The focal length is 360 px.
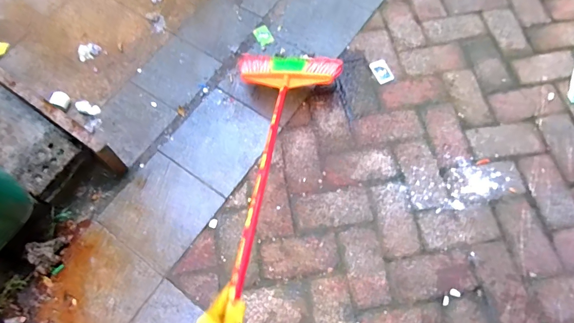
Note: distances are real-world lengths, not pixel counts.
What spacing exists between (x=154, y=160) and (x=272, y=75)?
481 millimetres

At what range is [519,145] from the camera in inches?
44.60

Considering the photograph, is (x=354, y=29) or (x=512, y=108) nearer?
(x=512, y=108)

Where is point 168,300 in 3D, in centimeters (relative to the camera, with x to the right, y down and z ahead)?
(-33.4, 39.4, 101.0)

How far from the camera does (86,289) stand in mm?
1033

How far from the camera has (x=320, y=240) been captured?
1.051 m

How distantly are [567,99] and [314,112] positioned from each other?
84.0cm

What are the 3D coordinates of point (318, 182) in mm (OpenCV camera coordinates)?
(98, 67, 1122)

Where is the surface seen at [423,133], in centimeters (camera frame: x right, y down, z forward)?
(44.6, -9.0, 117.0)

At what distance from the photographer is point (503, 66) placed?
1.259 meters

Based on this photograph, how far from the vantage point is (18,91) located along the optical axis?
1.104 metres

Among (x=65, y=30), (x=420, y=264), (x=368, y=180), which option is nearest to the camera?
(x=420, y=264)

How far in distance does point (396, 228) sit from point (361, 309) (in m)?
0.251

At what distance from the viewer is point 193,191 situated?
44.33 inches

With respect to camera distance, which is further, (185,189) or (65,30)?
(65,30)

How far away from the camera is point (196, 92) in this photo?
1282mm

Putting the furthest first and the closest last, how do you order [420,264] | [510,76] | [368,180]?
[510,76]
[368,180]
[420,264]

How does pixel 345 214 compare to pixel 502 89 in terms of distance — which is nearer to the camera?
pixel 345 214

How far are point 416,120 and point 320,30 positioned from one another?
0.507 metres

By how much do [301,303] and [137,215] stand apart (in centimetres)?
56.7

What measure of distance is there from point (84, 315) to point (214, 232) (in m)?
0.422

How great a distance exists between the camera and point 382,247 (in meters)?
1.033

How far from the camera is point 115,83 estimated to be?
132.3 centimetres
